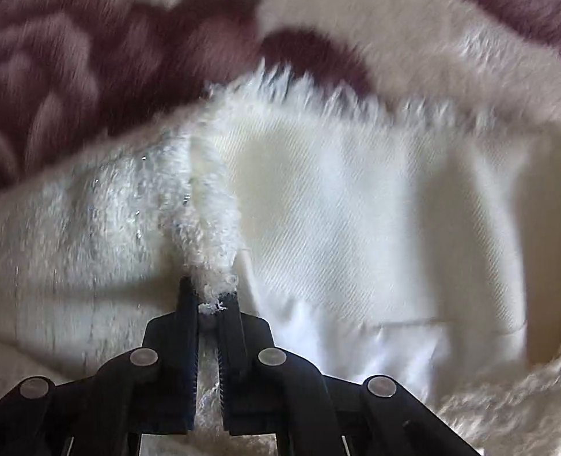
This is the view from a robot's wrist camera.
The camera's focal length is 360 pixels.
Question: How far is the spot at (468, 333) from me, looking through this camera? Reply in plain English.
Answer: From the viewpoint of this photo, the spot at (468, 333) is 12.0cm away.

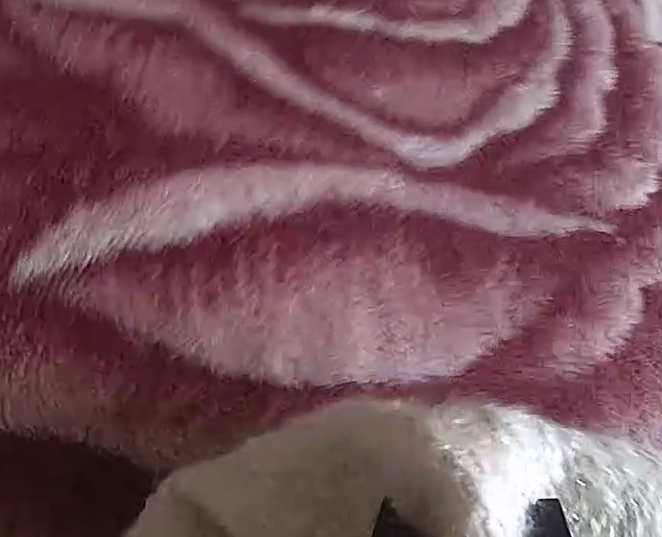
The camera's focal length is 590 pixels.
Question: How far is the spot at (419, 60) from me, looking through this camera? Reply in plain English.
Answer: From the viewpoint of this photo, the spot at (419, 60) is 22.2cm away.

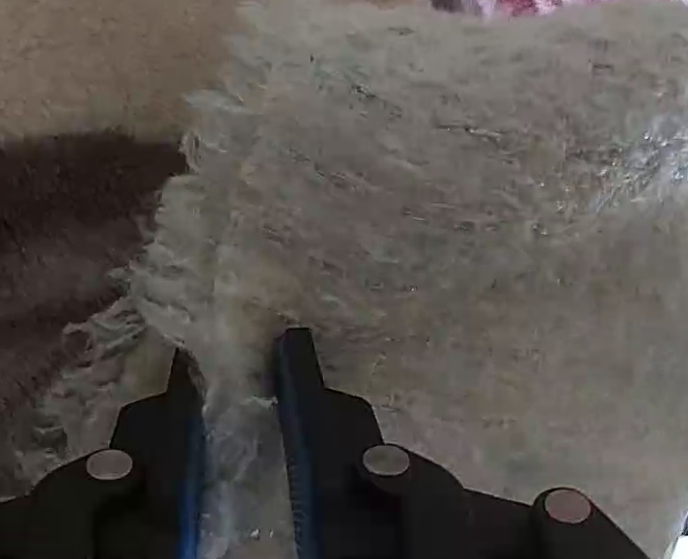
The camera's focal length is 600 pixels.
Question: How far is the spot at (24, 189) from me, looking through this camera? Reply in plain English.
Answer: From the viewpoint of this photo, the spot at (24, 189) is 10.7cm away.

